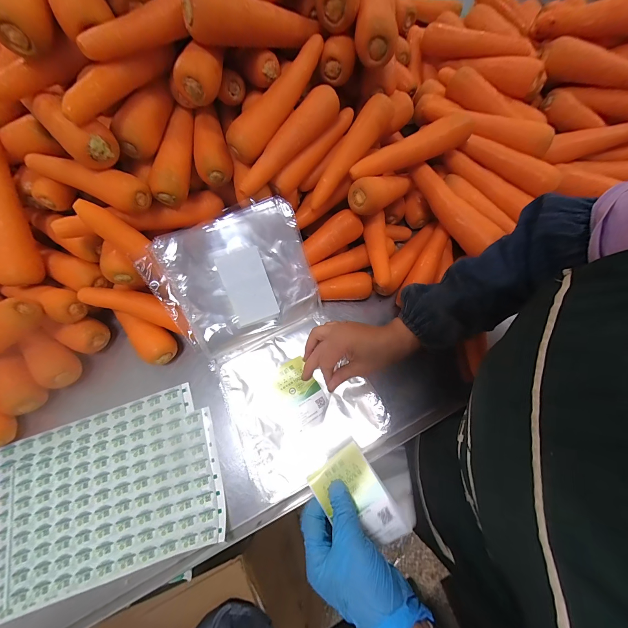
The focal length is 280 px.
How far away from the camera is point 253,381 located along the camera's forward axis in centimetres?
40.6

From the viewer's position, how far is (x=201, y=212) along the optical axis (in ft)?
1.35

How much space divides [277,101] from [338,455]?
0.43 meters

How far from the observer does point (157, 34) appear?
31.2 cm

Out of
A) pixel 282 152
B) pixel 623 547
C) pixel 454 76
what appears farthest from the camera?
pixel 454 76

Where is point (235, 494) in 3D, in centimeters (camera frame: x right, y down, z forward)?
(-10.8, 24.8, 38.2)

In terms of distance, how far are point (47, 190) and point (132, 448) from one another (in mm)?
369

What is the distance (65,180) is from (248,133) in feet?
0.79

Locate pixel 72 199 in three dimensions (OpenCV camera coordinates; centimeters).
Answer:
(-33.6, -15.9, 38.6)

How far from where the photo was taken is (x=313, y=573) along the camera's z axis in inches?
9.90

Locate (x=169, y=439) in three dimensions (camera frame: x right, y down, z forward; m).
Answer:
(-0.208, 0.181, 0.401)

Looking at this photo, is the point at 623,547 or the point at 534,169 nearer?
the point at 623,547

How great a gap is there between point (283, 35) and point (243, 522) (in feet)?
2.13

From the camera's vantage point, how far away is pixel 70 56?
322 millimetres

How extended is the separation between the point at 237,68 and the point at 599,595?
0.56 metres

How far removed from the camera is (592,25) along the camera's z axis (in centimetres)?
53.1

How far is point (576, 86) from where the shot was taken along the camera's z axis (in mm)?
535

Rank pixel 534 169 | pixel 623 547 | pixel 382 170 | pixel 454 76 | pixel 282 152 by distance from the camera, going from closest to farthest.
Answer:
pixel 623 547
pixel 282 152
pixel 382 170
pixel 534 169
pixel 454 76

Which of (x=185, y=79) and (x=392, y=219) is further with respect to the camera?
(x=392, y=219)

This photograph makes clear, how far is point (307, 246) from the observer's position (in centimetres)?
40.7

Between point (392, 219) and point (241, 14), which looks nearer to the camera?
point (241, 14)

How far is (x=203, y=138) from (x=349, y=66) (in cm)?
22.2

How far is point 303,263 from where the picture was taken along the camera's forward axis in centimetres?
39.5
